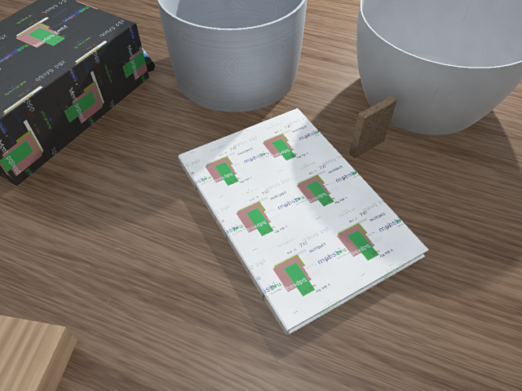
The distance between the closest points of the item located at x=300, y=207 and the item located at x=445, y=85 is 6.5 centimeters.
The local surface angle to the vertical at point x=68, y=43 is 90°.
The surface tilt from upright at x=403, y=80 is 6°.
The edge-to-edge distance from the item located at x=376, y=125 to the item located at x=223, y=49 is 9.7 centimeters.
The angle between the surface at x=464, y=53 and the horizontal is 70°.
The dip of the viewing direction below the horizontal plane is 52°.
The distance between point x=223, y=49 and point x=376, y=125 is 15.3 centimeters.
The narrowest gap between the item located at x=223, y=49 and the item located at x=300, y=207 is 2.7 centimeters.
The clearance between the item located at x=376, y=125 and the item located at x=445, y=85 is 0.7 centimeters.
